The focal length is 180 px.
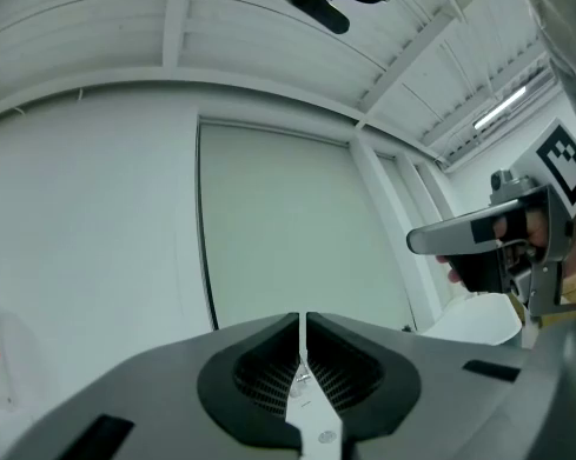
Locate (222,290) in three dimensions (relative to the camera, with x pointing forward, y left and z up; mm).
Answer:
(843, 331, -298)

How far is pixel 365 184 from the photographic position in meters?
1.736

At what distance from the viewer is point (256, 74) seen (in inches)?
47.95

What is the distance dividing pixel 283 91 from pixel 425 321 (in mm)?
2344

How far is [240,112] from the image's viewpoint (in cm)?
124.3

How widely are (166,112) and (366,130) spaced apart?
2.099 meters

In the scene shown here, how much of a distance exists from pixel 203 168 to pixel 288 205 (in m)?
0.610

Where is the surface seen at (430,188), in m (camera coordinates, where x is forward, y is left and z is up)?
(2.549, -2.507, 0.741)

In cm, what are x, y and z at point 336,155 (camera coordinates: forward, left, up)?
(172.6, -49.4, 77.7)

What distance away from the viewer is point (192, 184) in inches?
33.04

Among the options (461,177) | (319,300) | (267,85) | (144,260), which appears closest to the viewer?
(144,260)

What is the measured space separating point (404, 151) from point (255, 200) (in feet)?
8.238

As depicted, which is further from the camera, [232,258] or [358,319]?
[358,319]

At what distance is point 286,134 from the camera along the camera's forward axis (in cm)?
153.4

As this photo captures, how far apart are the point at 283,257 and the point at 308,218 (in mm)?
354

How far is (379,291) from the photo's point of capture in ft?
4.052

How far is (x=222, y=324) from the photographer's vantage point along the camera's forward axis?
77.4 cm

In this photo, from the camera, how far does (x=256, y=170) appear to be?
4.029 feet

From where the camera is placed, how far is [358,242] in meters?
1.343

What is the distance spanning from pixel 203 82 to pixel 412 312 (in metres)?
2.694

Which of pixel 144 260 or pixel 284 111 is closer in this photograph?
pixel 144 260

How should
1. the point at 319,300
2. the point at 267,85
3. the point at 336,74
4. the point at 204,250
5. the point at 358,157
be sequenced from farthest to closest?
the point at 358,157 → the point at 336,74 → the point at 267,85 → the point at 319,300 → the point at 204,250

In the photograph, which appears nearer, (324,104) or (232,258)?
(232,258)
